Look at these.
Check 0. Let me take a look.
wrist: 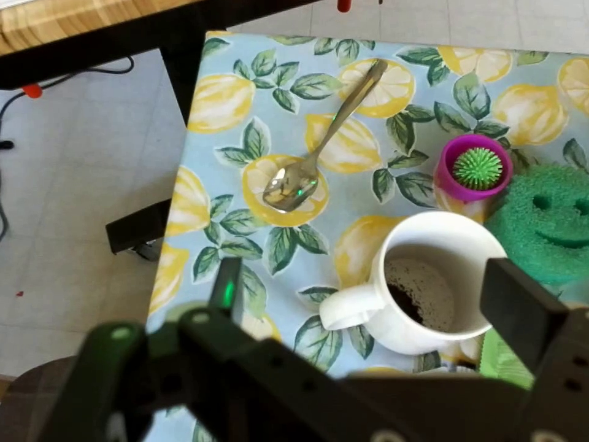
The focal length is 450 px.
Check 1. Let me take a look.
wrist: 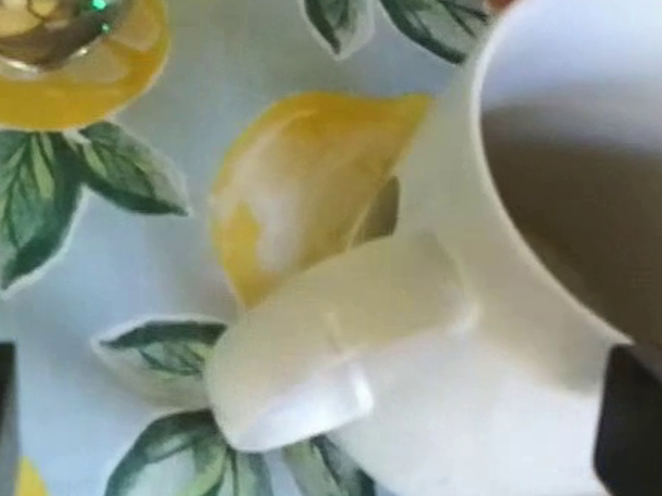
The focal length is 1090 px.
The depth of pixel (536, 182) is 27 cm.
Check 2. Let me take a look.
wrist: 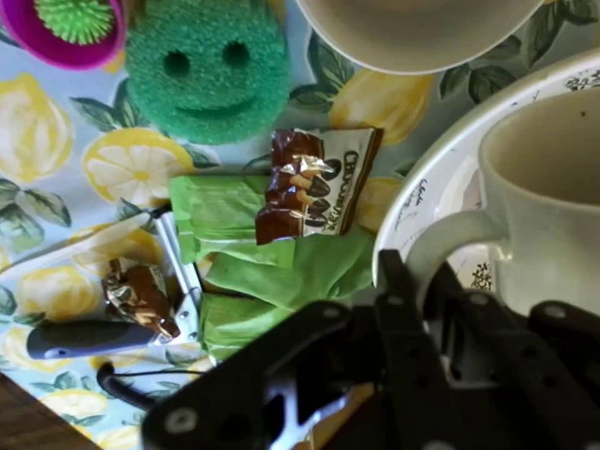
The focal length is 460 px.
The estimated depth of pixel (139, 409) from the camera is 63 cm.
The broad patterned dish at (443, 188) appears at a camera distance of 36 cm.
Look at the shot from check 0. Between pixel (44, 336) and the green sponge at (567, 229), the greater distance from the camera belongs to pixel (44, 336).
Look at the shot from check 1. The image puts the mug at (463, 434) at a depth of 22 cm.
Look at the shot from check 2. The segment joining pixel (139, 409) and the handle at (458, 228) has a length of 60 cm.
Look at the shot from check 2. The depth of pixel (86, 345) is 46 cm.
